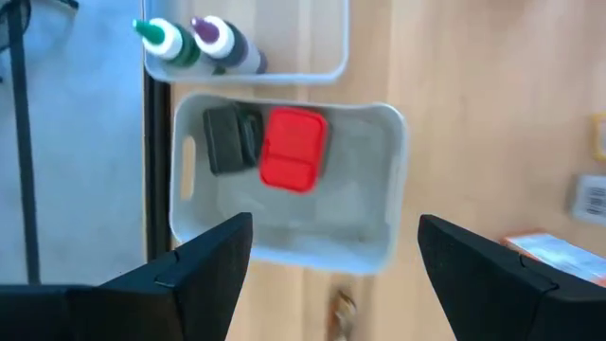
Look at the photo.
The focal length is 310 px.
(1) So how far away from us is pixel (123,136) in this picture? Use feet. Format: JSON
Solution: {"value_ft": 4.2}
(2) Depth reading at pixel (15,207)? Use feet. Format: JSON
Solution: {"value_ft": 4.7}
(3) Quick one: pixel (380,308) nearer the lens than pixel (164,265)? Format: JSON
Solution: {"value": false}
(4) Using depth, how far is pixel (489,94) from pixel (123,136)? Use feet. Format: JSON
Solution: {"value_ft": 4.5}
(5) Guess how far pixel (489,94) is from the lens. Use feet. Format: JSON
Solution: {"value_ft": 1.0}
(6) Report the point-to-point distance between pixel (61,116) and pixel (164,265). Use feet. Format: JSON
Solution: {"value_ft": 5.5}
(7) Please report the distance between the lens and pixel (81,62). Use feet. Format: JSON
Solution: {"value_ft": 4.3}
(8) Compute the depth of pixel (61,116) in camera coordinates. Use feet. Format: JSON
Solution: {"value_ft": 4.4}
